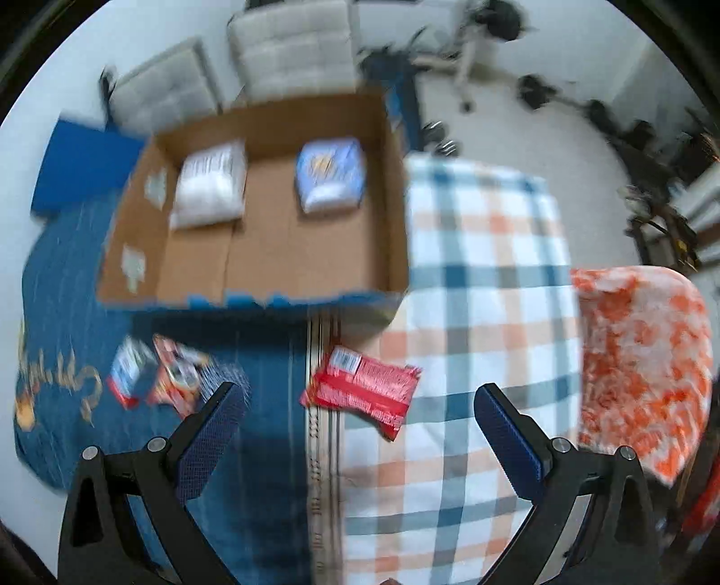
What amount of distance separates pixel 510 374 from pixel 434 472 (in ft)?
0.485

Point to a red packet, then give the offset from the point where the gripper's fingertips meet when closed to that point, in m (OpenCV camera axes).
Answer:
(362, 389), offset (0.003, 0.051, 0.150)

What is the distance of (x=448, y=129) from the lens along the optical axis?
1.290 m

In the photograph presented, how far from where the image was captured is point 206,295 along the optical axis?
12.79 inches

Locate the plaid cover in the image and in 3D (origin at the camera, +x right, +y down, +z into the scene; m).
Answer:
(486,280), at (0.160, -0.032, 0.318)

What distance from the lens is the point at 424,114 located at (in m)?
1.316

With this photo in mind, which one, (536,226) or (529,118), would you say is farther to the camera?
(529,118)

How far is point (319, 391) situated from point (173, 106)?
3.269 ft

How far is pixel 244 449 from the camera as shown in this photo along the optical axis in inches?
11.24

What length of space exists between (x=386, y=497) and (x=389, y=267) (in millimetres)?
273

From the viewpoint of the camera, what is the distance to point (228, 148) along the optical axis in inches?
12.31

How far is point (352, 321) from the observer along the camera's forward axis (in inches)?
12.39

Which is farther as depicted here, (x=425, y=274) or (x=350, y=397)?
(x=425, y=274)

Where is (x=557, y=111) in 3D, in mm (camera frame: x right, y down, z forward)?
(1633, -1592, 1396)

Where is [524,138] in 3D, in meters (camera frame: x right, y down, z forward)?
(1.069, -1.074, 1.299)

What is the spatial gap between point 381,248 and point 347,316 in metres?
0.096

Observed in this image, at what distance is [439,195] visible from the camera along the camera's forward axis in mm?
346

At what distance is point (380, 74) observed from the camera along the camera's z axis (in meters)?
1.152

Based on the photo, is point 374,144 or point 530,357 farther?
point 374,144
